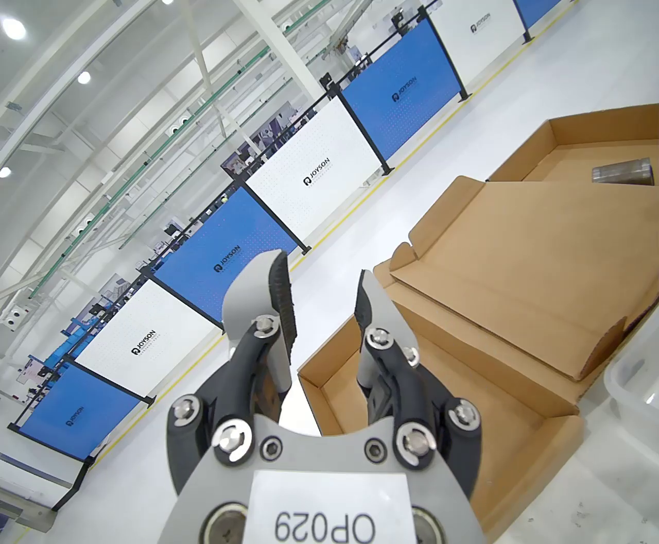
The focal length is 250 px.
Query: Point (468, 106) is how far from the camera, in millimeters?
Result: approximately 2801 mm
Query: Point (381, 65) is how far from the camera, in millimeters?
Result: approximately 2634 mm
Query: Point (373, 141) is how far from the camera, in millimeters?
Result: approximately 2913 mm
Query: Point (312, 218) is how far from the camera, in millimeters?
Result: approximately 3069 mm
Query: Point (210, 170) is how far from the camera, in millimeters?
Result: approximately 3748 mm
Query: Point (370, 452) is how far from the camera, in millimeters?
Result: approximately 62 mm
